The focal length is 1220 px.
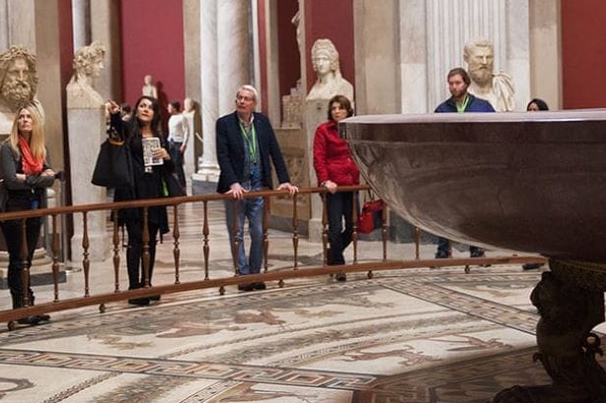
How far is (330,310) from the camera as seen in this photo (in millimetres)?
7194

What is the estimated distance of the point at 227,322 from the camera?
6904mm

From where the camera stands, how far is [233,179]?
848 cm

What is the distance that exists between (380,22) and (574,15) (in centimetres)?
215

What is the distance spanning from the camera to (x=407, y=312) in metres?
7.07

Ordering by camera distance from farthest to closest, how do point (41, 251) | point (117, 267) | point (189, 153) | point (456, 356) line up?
point (189, 153)
point (41, 251)
point (117, 267)
point (456, 356)

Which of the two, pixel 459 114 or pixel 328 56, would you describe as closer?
pixel 459 114

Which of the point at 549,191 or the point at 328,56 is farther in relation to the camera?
the point at 328,56

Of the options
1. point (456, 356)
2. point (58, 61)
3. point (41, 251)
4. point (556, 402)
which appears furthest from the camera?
point (58, 61)

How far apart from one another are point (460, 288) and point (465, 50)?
296 cm

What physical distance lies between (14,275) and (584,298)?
152 inches

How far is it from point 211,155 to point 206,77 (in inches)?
44.1

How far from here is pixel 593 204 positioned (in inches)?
126

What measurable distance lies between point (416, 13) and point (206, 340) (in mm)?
5758

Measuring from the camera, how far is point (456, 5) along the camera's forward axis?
438 inches

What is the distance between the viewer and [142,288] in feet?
25.3

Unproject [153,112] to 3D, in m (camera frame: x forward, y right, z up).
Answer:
(8.43, -1.03, 0.61)

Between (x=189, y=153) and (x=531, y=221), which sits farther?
(x=189, y=153)

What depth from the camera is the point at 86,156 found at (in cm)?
1069

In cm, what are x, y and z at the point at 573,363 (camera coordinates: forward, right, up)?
(451, 100, -60)

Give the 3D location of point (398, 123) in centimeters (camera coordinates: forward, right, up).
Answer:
(360, 28, 23)

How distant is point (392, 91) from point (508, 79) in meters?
1.63

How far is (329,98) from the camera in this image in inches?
445
